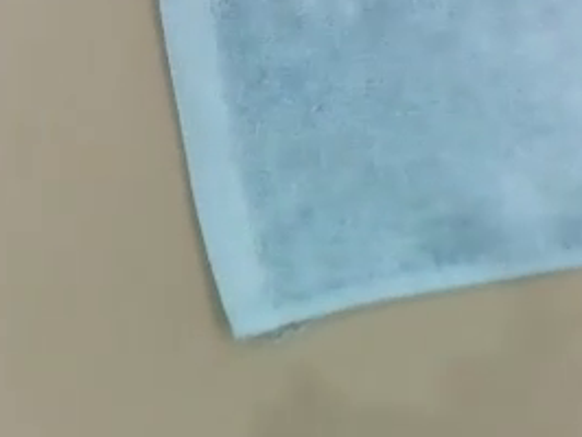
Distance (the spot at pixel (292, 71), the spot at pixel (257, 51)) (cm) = 1.5
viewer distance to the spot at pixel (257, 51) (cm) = 28.4
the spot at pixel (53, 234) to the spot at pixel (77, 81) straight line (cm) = 5.6
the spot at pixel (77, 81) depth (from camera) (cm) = 27.8
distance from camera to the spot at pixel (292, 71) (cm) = 28.7
